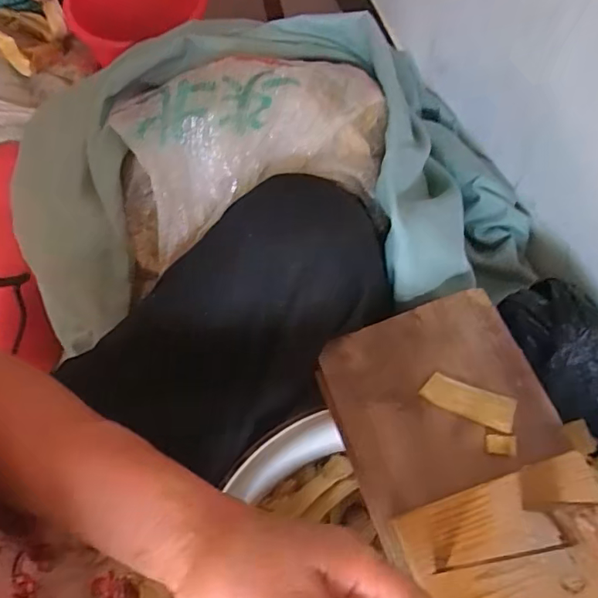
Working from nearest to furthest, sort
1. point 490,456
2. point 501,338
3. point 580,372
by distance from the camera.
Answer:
point 490,456
point 501,338
point 580,372

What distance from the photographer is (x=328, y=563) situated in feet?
0.73

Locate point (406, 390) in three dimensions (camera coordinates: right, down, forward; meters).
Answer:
(0.086, 0.074, 0.404)

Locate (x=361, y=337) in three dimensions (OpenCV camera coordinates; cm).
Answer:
(5.3, 3.2, 42.2)

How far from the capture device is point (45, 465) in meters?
0.25

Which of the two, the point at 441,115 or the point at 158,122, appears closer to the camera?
the point at 158,122

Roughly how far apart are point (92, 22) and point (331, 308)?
33.56 inches

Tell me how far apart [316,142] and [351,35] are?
206mm

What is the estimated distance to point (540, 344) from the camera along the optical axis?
48.5 cm

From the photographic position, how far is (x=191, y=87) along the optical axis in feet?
1.38

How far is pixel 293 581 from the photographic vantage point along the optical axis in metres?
0.21

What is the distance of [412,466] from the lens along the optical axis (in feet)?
1.29

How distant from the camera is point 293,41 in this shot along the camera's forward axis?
0.54 meters

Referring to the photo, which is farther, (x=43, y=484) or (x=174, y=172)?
(x=174, y=172)

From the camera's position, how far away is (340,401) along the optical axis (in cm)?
40.9

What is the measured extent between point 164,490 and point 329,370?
19.9cm

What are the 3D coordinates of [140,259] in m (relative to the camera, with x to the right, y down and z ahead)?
(-0.142, -0.035, 0.450)

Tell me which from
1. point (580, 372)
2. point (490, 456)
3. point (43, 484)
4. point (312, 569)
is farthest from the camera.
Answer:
point (580, 372)

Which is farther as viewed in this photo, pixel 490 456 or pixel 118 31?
pixel 118 31

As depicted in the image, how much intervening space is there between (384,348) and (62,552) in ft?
0.87

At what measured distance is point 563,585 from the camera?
331 mm

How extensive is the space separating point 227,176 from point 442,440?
27.0 cm

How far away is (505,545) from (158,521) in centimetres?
23.9
